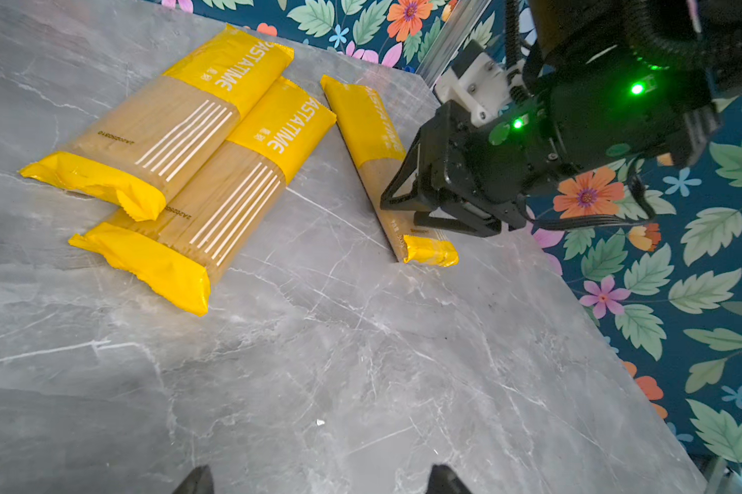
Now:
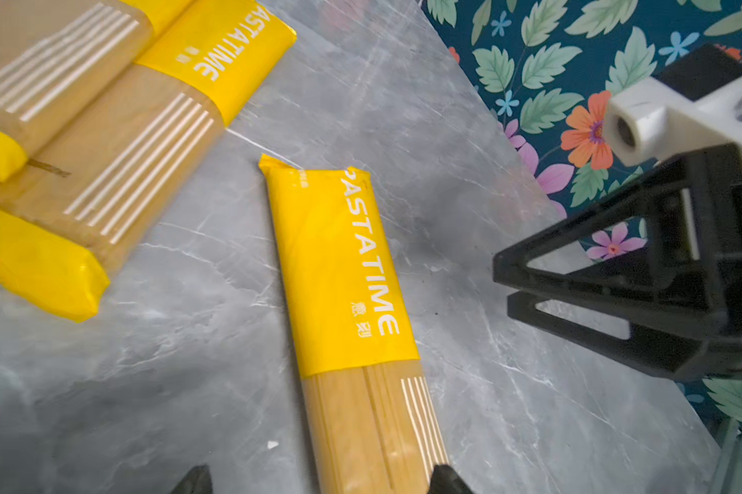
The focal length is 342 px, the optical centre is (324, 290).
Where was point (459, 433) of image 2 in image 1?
[464, 434]
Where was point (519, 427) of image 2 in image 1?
[515, 436]
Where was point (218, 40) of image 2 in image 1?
[282, 123]
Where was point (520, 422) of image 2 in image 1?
[516, 432]
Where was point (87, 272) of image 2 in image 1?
[203, 283]
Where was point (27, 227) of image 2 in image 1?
[167, 250]
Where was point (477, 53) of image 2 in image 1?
hidden
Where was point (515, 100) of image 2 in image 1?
hidden
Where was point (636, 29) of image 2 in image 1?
hidden
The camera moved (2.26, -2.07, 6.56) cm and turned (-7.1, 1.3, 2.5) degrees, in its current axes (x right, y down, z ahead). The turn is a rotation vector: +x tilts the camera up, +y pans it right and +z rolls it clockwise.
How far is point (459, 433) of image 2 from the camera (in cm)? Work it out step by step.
Same point in image 1: (464, 434)
Lens distortion: small, but non-square pixels can throw off triangulation
Depth ≈ 23.6 cm
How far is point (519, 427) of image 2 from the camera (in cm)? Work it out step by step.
Same point in image 1: (515, 436)
Lens distortion: small, but non-square pixels can throw off triangulation
Depth ≈ 25.9 cm
